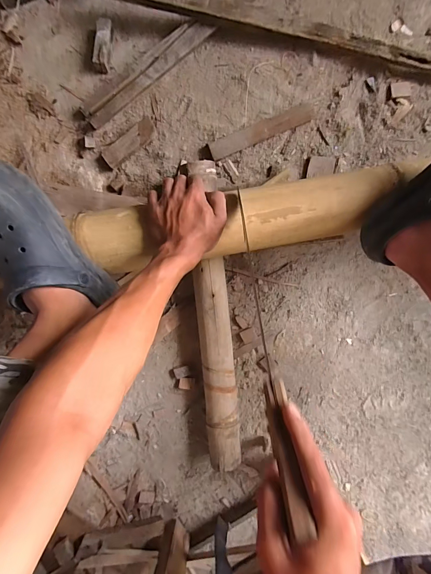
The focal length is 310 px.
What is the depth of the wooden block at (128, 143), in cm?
56.4
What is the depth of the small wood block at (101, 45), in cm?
55.4
